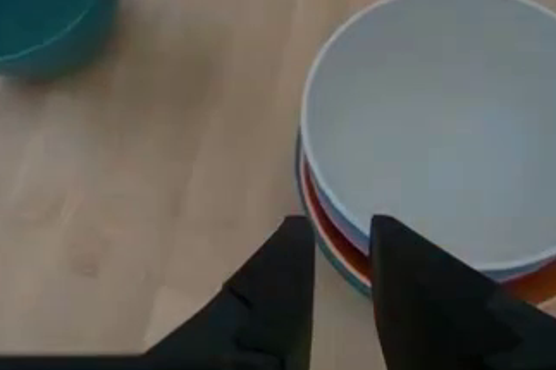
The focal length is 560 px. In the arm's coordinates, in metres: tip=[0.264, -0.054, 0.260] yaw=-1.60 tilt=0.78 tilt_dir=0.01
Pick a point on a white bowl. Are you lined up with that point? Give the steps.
White bowl: at (469, 116)
Where the gripper would land if it went straight down: (329, 352)
Gap right in the picture ≈ 0.074 m
Gap up in the picture ≈ 0.106 m
Picture right, in the arm's axes = (cos(yaw), sin(yaw)) = (cos(-1.60), sin(-1.60)) = (-0.029, -1.000)
Picture up, in the arm's axes = (-sin(yaw), cos(yaw)) = (1.000, -0.029)
Move = gap right × picture right + gap up × picture up = 0.074 × (-0.029, -1.000) + 0.106 × (1.000, -0.029) = (0.104, -0.077) m
Goal = tip + move = (0.264, -0.054) + (0.104, -0.077) = (0.368, -0.131) m
Distance to move = √(0.104² + (-0.077)²) = 0.129 m
Lined up (within 0.02 m)? 0.129 ≥ 0.02, so no
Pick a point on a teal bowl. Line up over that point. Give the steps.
Teal bowl: at (21, 26)
Where the gripper would land if it went straight down: (329, 352)
Gap right in the picture ≈ -0.241 m
Gap up in the picture ≈ 0.244 m
Picture right, in the arm's axes = (cos(yaw), sin(yaw)) = (cos(-1.60), sin(-1.60)) = (-0.029, -1.000)
Picture up, in the arm's axes = (-sin(yaw), cos(yaw)) = (1.000, -0.029)
Move = gap right × picture right + gap up × picture up = -0.241 × (-0.029, -1.000) + 0.244 × (1.000, -0.029) = (0.251, 0.234) m
Goal = tip + move = (0.264, -0.054) + (0.251, 0.234) = (0.515, 0.180) m
Distance to move = √(0.251² + 0.234²) = 0.343 m
Lined up already (within 0.02 m)? 0.343 ≥ 0.02, so no
